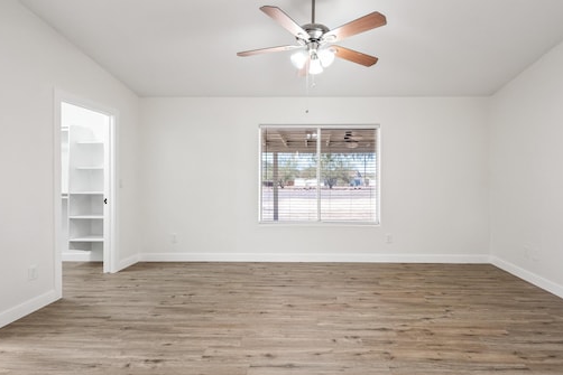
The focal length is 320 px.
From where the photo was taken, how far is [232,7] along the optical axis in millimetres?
2770

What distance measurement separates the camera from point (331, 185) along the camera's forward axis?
4.63 meters

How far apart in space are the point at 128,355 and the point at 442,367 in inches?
79.4

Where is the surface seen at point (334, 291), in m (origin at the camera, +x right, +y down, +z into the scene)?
(0.57, 1.08, 3.34)

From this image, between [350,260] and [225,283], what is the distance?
1.79 m

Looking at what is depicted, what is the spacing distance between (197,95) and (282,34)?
1934 mm

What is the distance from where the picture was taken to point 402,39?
309 cm

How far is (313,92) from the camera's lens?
435cm

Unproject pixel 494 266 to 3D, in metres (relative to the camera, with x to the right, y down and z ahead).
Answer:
(2.86, 1.07, 4.10)

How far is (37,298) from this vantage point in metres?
3.08

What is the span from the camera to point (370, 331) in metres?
2.43

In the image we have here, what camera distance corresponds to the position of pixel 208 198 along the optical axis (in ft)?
15.3

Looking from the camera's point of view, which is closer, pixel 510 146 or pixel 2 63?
pixel 2 63

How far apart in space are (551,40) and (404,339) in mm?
3187

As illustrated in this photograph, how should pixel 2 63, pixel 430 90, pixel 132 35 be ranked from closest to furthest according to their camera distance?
1. pixel 2 63
2. pixel 132 35
3. pixel 430 90

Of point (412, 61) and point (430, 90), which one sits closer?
point (412, 61)

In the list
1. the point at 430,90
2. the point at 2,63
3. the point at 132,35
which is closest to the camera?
the point at 2,63

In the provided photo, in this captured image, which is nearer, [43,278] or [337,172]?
[43,278]

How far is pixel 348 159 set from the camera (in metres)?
4.58

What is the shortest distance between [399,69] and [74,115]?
457 centimetres

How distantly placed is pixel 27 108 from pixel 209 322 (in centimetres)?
242

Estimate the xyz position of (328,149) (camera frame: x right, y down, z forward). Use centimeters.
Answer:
(69, -56, 462)

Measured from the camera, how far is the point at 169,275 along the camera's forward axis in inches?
160
